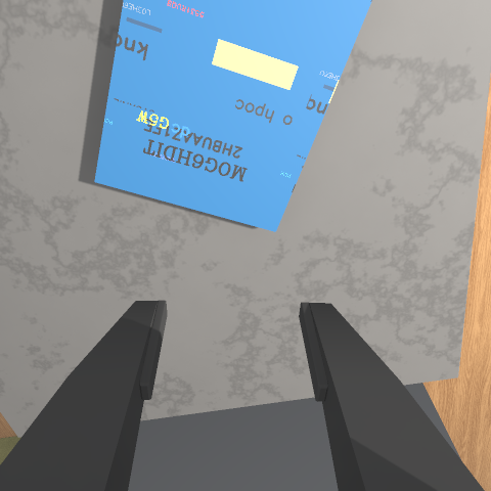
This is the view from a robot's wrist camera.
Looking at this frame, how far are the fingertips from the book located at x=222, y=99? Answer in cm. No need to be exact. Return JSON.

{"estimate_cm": 22}

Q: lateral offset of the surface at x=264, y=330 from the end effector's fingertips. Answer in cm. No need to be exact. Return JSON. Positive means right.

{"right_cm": 3}

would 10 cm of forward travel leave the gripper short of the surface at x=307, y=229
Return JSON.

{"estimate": true}

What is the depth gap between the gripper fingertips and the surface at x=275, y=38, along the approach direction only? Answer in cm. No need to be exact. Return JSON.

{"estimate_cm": 22}

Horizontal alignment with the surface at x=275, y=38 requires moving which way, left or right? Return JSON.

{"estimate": "right"}

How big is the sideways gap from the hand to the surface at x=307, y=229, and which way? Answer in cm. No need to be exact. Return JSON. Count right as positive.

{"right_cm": 7}

